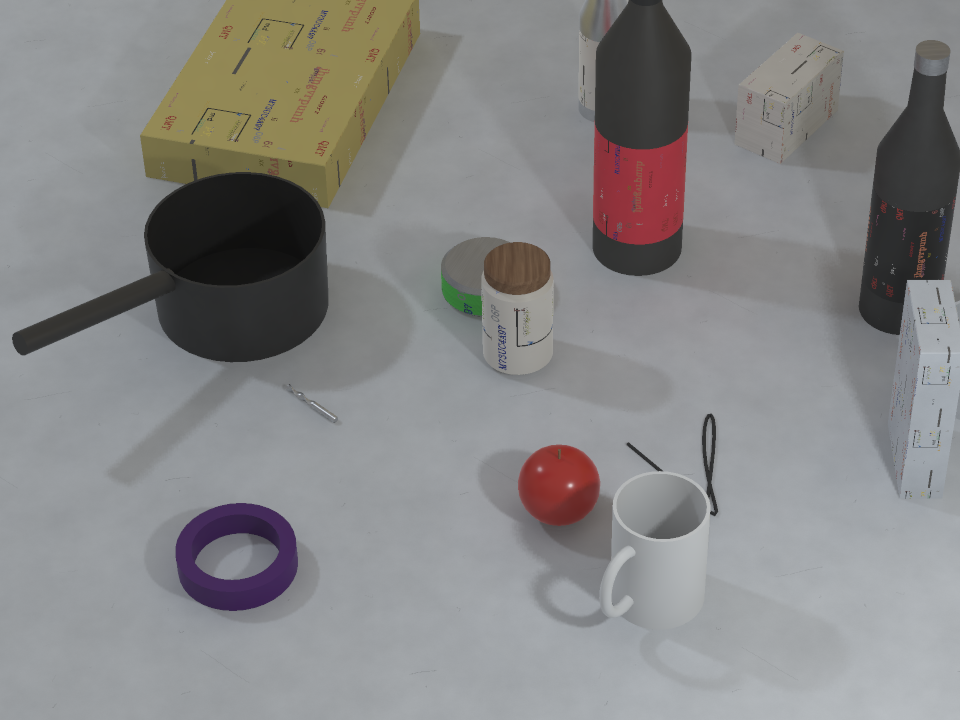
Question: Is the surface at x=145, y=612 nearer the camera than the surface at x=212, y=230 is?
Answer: Yes.

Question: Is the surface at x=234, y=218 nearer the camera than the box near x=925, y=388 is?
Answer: No.

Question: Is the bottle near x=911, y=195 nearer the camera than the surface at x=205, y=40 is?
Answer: Yes.

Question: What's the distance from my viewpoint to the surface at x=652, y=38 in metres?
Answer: 2.19 metres.

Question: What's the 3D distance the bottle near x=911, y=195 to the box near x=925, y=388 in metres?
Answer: 0.22 metres.

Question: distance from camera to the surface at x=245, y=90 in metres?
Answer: 2.50 metres.

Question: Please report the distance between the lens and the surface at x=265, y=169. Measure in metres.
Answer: 2.43 metres.

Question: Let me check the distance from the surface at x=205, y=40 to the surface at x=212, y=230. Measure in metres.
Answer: 0.29 metres.

